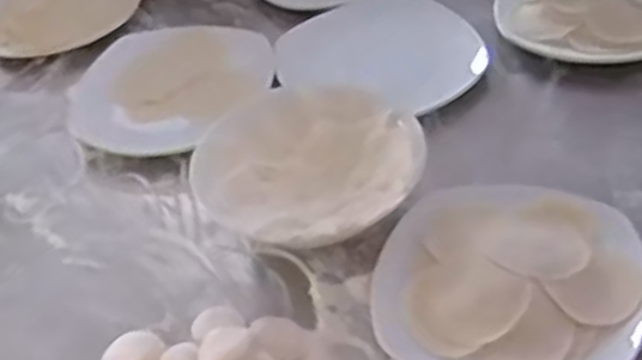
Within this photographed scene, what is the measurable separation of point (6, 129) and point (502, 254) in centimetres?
49.8

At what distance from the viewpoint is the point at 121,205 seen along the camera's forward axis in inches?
29.09

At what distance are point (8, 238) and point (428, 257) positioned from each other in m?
0.348

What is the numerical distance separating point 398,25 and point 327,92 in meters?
0.168

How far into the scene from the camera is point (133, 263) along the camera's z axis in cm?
68.8

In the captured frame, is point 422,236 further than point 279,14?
No

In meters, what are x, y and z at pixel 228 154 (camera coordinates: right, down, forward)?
(-0.072, -0.020, 0.677)

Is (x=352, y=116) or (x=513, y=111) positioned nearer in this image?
(x=352, y=116)

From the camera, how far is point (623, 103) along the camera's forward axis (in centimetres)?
74.1

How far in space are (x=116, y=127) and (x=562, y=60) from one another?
409 mm

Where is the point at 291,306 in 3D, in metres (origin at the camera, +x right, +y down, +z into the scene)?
(-0.021, 0.091, 0.625)

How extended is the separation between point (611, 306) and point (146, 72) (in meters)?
0.472

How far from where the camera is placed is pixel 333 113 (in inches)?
27.26

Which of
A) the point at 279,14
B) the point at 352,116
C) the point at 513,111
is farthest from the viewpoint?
the point at 279,14

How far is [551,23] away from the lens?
2.594 feet

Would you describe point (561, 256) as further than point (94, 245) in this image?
No

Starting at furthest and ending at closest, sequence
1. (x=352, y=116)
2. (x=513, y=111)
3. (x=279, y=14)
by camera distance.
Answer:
(x=279, y=14) → (x=513, y=111) → (x=352, y=116)

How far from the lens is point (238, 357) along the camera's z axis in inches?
22.53

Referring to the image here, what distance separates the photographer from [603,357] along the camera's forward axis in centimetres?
54.2

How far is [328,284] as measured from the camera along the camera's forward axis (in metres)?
0.636

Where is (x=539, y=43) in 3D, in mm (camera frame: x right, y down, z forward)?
(203, -127, 794)

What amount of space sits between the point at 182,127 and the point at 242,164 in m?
0.125

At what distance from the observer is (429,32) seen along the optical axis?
810 millimetres
